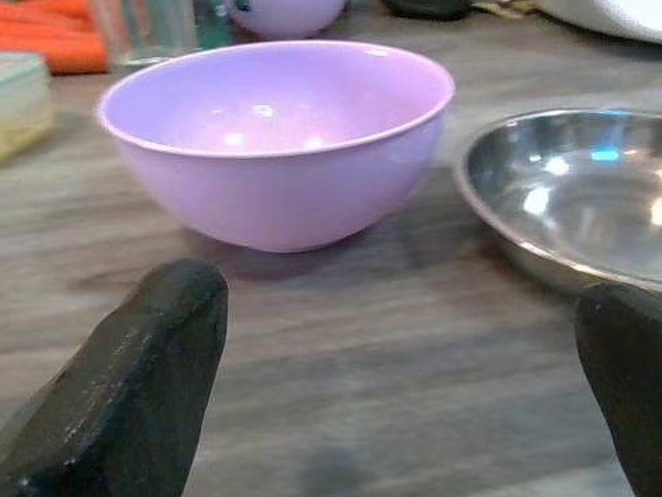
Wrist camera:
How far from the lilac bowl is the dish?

16.5 cm

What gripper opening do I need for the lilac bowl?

10.8 cm

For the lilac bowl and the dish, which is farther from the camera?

The lilac bowl

